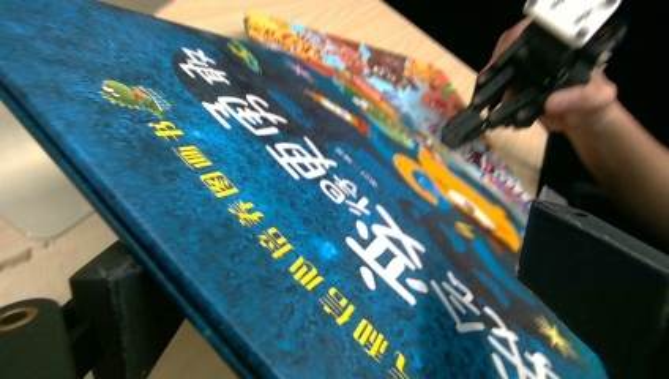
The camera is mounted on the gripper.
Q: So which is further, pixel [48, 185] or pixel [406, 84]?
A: pixel [406, 84]
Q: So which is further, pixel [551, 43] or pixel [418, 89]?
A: pixel [418, 89]
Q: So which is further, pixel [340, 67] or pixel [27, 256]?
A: pixel [340, 67]
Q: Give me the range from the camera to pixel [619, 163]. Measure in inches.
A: 14.8 in
